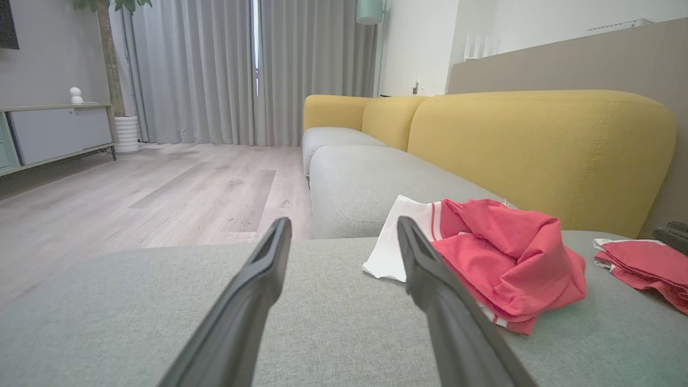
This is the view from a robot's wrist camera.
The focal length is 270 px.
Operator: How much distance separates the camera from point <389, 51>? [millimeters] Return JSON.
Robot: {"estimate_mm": 2919}
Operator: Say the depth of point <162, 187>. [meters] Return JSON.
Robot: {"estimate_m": 1.744}
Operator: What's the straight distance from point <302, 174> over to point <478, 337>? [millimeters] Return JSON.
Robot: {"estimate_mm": 2228}
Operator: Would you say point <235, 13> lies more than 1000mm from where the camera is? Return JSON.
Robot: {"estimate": true}
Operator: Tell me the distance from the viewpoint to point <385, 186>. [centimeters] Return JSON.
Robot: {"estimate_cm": 78.9}
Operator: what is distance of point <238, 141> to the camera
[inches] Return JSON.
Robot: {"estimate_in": 136.0}
